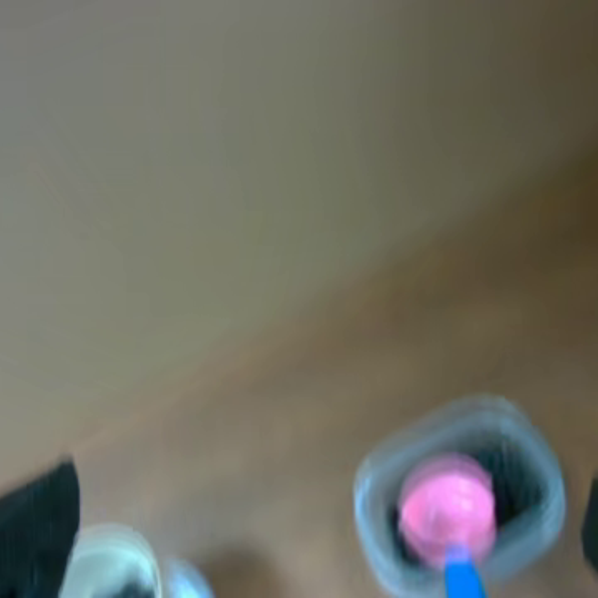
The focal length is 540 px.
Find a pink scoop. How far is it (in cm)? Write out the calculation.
Position in the image: (447, 492)
Opposite edges: (401, 514), (494, 508)
Size in pixels = √((494 − 401)² + (514 − 508)²) = 93 px
Real size ≈ 7.4 cm
Depth = focal length × real size ÷ size in pixels = 540 × 7.4 ÷ 93 = 43.0 cm
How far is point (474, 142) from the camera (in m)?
0.646
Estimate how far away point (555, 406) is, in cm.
51.4
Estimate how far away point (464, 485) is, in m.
0.437
